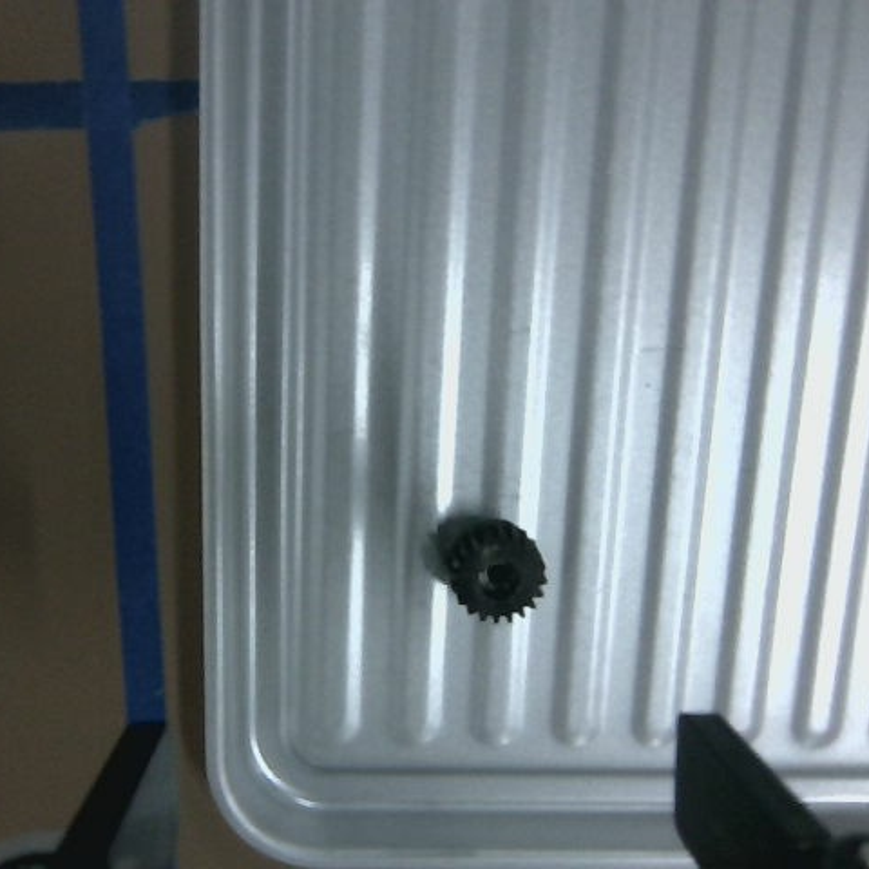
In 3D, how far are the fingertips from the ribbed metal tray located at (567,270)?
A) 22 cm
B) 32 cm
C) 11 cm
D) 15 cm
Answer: C)
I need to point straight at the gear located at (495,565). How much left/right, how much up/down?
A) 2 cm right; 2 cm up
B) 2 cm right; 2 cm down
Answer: A)
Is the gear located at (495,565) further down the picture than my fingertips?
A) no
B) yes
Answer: A)
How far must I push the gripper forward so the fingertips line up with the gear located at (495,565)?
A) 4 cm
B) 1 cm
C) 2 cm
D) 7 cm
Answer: A)
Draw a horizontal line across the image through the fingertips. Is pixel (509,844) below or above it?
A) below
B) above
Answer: A)
